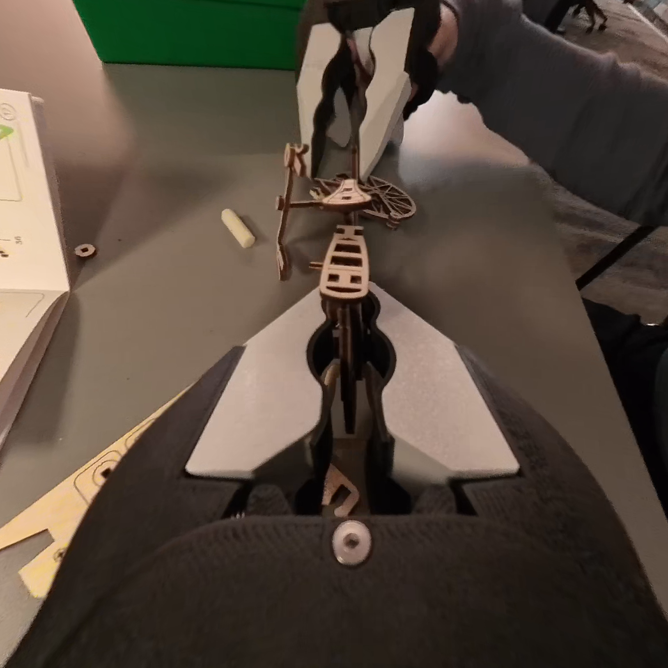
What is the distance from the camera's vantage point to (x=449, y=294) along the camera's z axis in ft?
0.698

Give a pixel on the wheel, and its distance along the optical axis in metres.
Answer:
(388, 196), 0.245 metres

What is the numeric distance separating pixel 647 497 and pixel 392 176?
265mm

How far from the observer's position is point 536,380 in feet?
0.621

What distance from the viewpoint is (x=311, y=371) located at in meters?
0.088

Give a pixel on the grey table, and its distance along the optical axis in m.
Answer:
[175,162], 0.238 m

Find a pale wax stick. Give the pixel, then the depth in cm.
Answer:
(237, 227), 20.4 cm

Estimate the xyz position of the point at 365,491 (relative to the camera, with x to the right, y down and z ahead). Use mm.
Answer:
(15, 70, 151)

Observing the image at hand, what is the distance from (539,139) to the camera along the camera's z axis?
0.265 metres

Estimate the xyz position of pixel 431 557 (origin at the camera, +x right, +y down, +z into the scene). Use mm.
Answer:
(15, 33, 49)

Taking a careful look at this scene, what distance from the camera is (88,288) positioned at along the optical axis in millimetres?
181

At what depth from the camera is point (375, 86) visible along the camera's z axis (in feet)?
0.627

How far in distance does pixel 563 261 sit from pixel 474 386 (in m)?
0.230

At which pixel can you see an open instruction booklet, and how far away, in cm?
[0,265], 17.0 cm

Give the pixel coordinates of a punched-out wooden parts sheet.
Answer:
(90, 491)

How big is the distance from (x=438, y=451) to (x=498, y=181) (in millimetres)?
302

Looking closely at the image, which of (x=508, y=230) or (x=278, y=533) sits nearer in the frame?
(x=278, y=533)

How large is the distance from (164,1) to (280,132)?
0.411ft

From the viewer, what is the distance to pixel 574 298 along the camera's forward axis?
226 millimetres

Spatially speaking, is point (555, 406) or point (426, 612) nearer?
point (426, 612)

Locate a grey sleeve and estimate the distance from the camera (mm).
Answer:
(559, 102), 243 mm

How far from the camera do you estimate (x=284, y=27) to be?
28.9cm

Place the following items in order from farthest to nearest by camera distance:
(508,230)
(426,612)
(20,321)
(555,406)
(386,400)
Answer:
(508,230), (555,406), (20,321), (386,400), (426,612)
